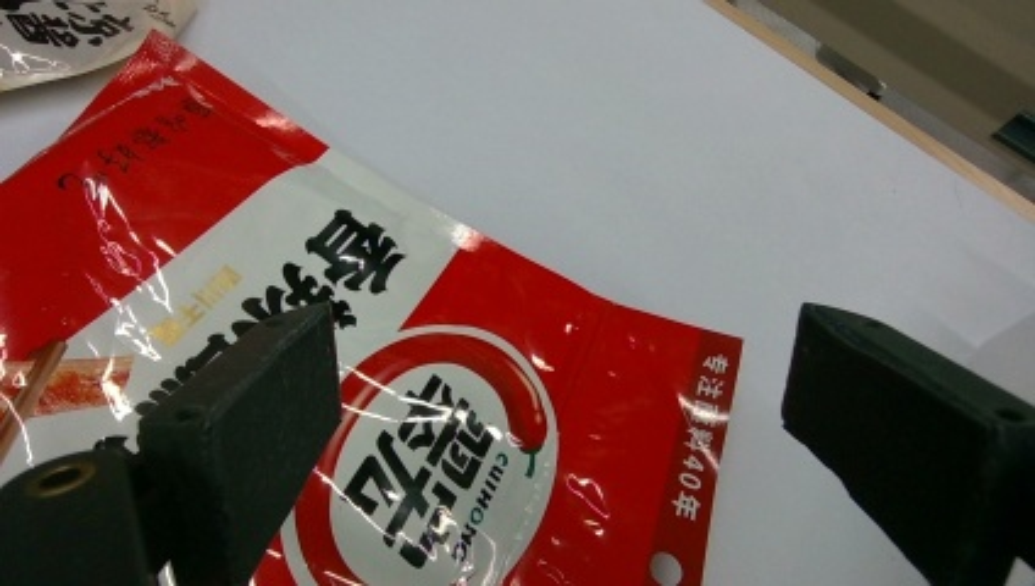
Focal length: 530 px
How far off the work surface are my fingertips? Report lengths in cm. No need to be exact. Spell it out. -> Five centimetres
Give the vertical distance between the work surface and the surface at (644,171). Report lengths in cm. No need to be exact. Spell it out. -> Zero centimetres
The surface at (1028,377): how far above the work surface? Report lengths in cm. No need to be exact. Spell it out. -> Three centimetres
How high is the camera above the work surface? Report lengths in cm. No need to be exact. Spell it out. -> Fourteen centimetres
